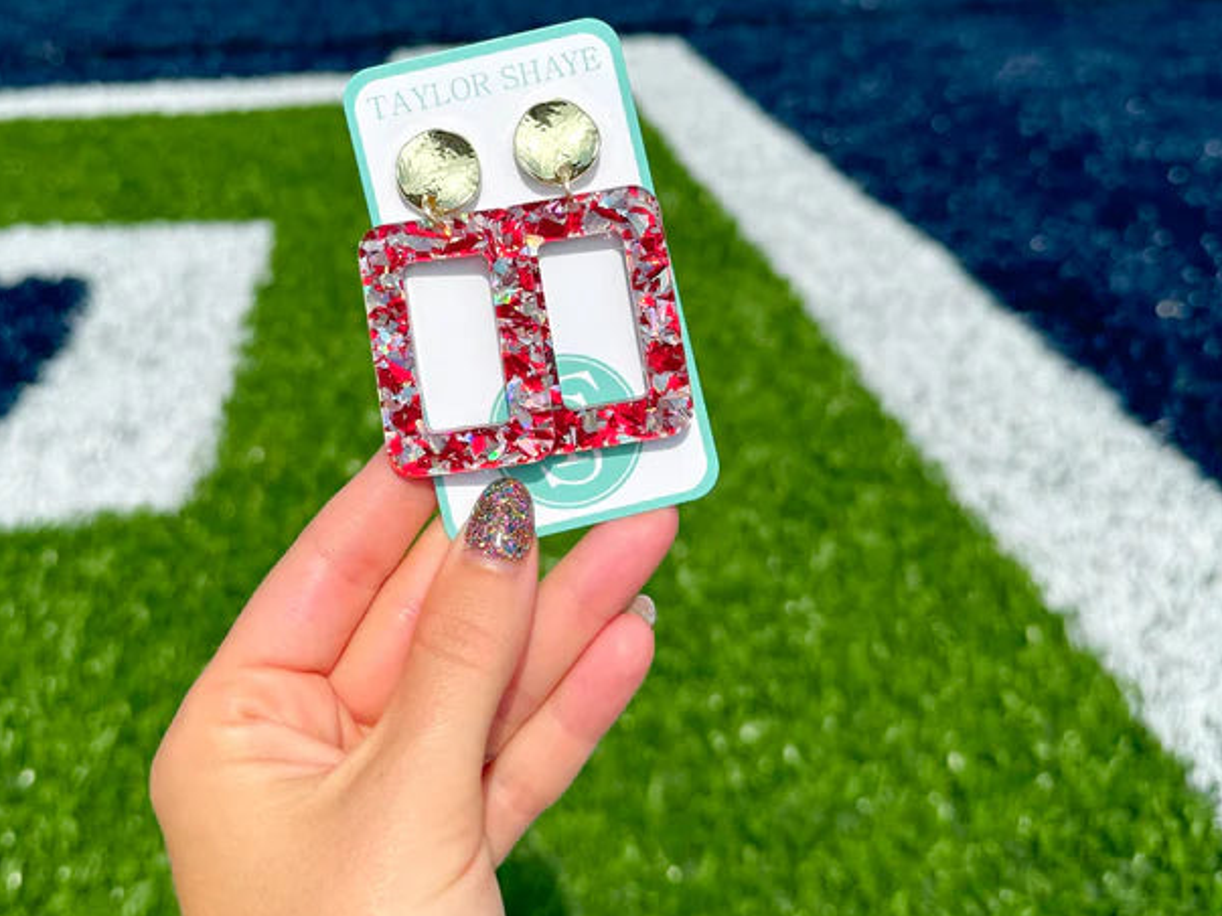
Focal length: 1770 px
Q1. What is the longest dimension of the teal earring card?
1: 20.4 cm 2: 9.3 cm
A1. 2

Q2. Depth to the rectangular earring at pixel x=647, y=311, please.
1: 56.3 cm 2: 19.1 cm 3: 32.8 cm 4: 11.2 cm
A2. 3

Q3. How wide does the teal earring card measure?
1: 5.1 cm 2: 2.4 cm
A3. 1

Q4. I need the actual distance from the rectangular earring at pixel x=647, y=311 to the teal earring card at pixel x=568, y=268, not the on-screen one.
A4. 1.7 cm

